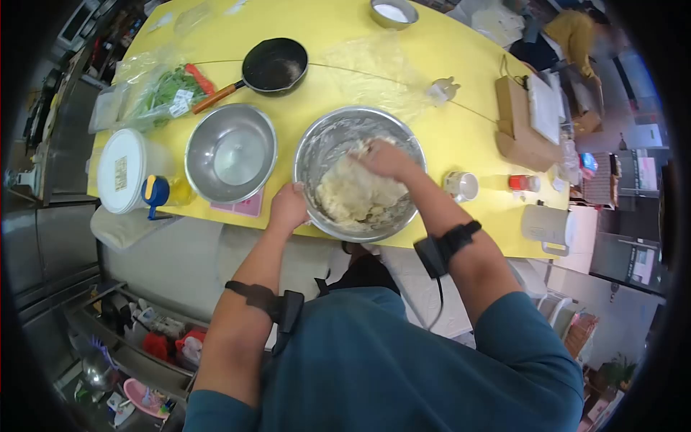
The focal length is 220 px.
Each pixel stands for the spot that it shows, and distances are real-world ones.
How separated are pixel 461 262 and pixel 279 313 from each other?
0.931ft

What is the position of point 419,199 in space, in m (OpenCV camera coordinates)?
(0.137, -0.028, 0.367)

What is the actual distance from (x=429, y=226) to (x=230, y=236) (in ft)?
1.976

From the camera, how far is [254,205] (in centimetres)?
54.3

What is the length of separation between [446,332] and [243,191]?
0.792 meters

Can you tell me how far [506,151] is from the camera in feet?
2.043

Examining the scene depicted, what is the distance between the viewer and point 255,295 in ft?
0.948

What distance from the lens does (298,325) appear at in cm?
30.0

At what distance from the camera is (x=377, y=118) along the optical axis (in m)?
0.514

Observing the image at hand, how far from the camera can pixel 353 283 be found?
4.055 ft

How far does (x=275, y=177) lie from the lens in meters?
0.553

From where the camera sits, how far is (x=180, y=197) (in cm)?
49.8

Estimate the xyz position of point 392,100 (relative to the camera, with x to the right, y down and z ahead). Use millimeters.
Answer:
(151, -334, 567)

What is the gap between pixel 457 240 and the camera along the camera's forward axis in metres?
0.305

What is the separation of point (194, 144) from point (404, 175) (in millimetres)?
473

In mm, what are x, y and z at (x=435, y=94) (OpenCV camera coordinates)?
(303, -385, 582)

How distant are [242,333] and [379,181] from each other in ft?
1.352
